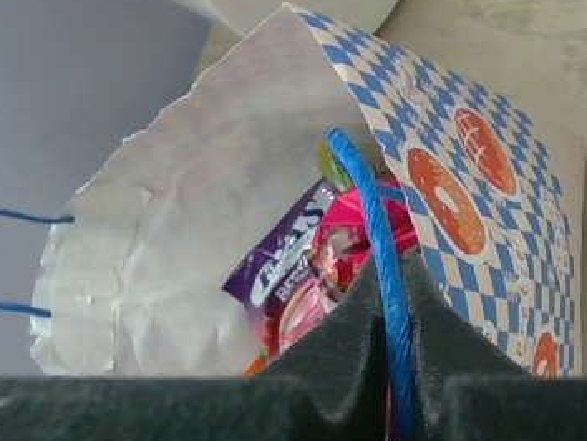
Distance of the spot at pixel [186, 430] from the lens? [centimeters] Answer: 3.5 cm
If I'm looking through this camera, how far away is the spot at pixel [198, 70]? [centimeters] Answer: 83.4 cm
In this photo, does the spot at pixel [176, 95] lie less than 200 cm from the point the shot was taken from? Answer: yes
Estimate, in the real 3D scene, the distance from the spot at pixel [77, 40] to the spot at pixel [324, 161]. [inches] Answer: 19.4 in
